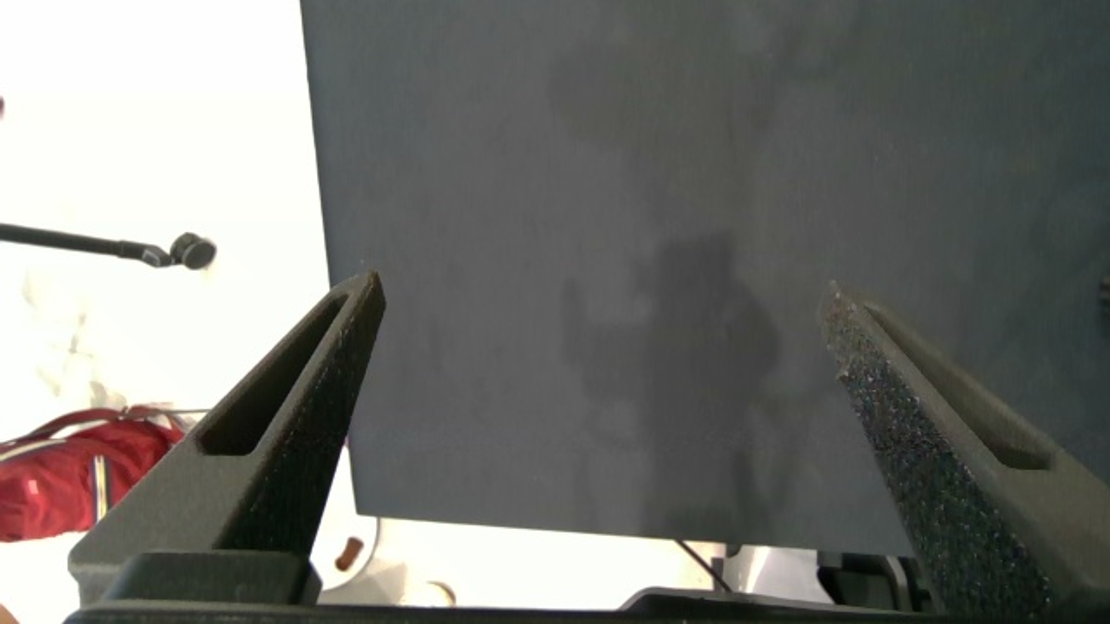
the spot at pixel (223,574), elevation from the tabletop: 0.318 meters
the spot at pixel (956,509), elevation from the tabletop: 0.278 meters
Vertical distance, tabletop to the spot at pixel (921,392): 0.266 meters
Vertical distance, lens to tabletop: 0.364 meters
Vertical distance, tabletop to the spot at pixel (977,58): 0.000 meters
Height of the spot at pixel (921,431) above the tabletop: 0.269 meters
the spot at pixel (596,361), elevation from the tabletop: 0.000 meters
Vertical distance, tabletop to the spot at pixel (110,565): 0.320 meters
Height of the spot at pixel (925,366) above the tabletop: 0.258 meters
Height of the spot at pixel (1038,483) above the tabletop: 0.281 meters
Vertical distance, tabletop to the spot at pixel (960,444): 0.276 meters
